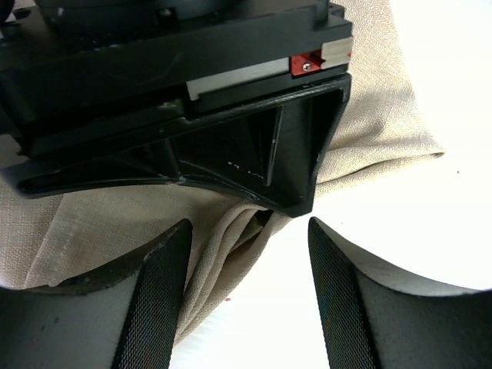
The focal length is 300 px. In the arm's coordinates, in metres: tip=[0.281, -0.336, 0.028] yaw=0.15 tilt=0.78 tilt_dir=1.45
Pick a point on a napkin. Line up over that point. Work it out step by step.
Napkin: pixel (92, 223)
Going straight down, the gripper lands at: (244, 221)
Error right in the image ≈ -0.073 m
Error up in the image ≈ 0.001 m
Image right, in the arm's axes = (cos(yaw), sin(yaw)) = (cos(0.15), sin(0.15)) = (0.989, 0.149)
Image up, in the arm's axes = (-sin(yaw), cos(yaw)) = (-0.149, 0.989)
Move = error right × image right + error up × image up = -0.073 × (0.989, 0.149) + 0.001 × (-0.149, 0.989) = (-0.072, -0.010) m
New position = tip + move = (0.281, -0.336) + (-0.072, -0.010) = (0.209, -0.346) m
Distance to move = √((-0.072)² + (-0.010)²) = 0.073 m
Lined up already (within 0.02 m)? 0.073 ≥ 0.02, so no
